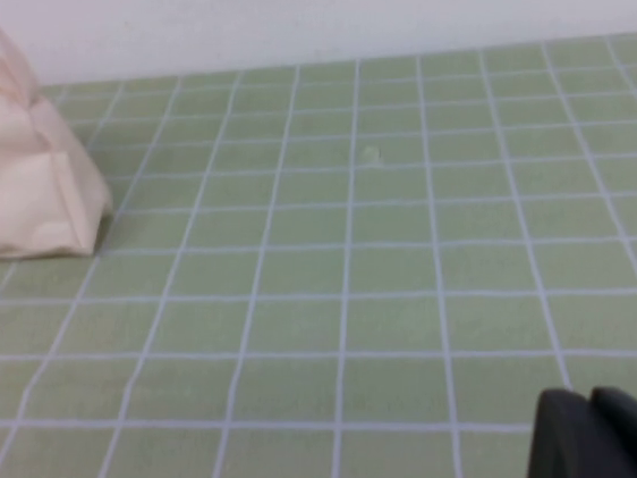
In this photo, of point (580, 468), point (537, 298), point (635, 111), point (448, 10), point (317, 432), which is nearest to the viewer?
point (580, 468)

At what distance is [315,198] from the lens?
16.96 inches

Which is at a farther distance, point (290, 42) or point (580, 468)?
point (290, 42)

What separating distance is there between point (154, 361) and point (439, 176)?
212 millimetres

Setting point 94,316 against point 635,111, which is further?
point 635,111

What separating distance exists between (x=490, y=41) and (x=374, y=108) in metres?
0.132

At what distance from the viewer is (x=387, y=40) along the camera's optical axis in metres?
0.570

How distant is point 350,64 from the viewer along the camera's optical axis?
22.46 inches

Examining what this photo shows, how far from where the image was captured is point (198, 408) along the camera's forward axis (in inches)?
12.34

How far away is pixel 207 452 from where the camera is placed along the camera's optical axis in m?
0.295

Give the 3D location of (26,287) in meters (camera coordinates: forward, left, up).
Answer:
(0.387, 0.164, -0.028)

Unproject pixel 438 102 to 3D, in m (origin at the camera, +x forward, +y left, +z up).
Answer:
(0.510, -0.088, 0.100)

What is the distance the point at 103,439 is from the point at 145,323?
0.230 feet

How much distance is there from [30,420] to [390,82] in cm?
35.8

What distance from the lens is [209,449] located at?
11.66 inches

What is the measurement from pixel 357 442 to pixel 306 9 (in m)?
0.377

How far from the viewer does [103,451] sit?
30.0cm

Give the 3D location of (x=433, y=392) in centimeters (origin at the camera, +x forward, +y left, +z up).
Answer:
(30.9, -5.2, -6.9)

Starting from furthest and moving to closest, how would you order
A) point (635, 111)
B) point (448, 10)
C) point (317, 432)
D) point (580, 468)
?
point (448, 10), point (635, 111), point (317, 432), point (580, 468)

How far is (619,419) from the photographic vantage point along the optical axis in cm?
10.2

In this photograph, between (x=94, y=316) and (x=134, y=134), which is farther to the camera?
(x=134, y=134)

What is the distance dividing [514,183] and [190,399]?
23.5 centimetres

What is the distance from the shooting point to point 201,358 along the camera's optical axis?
0.336m
